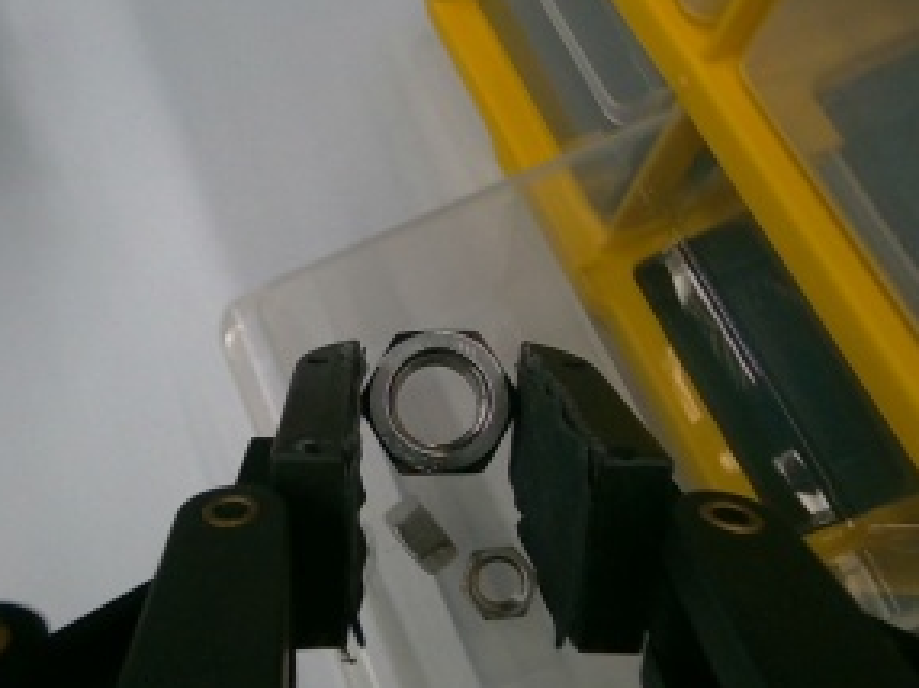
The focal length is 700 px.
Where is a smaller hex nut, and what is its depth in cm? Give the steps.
Position in the image: (499, 609)
Opposite edges: (499, 548), (499, 618)
Apparent span = 618 - 548 = 70 px
True span ~ 2.3 cm
Distance from the camera = focal length * true span / apparent span = 700 * 2.3 / 70 = 23.0 cm
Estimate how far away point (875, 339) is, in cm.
13.5
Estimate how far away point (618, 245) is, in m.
0.24
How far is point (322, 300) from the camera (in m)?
0.17
